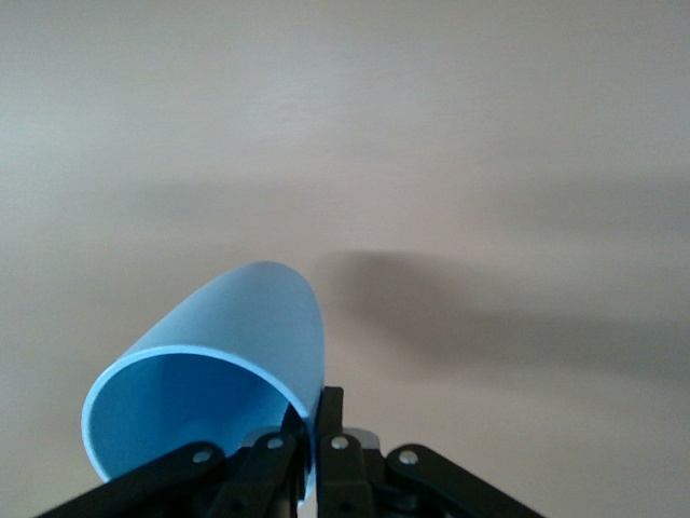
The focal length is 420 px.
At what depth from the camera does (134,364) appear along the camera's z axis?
14.8 centimetres

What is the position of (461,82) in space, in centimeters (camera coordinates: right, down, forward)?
(6.6, -10.4, 24.1)

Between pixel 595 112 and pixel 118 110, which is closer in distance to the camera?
pixel 595 112

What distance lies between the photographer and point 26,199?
14.58 inches

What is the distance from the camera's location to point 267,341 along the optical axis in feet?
0.435

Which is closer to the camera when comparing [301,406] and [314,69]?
[301,406]

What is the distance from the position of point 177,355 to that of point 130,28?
9.83 inches

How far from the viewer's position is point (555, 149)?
0.236 metres

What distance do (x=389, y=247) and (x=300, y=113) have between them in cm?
10.7

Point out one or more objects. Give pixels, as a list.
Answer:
- cup [217, 366]

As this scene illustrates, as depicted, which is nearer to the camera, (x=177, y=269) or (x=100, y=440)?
(x=100, y=440)

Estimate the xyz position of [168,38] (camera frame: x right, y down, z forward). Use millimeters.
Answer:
(-125, -155, 289)

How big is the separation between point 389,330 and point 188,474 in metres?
0.206

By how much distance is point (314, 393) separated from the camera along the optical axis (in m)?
0.138

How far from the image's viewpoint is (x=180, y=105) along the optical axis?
0.300m

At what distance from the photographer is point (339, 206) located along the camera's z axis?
0.284 metres

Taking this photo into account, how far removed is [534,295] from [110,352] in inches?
14.49

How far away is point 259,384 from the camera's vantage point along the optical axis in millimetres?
208
